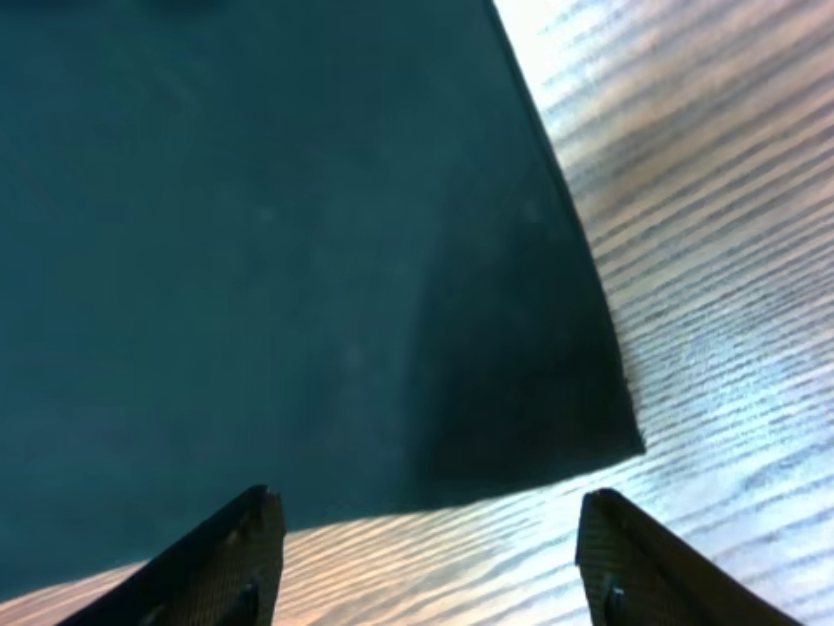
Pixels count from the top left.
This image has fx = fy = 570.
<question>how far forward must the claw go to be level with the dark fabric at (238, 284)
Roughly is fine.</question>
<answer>About 3 in.</answer>
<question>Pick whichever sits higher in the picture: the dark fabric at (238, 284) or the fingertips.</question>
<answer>In the picture, the dark fabric at (238, 284) appears higher than the fingertips.</answer>
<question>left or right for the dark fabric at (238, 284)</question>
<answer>For the dark fabric at (238, 284), it's left.</answer>
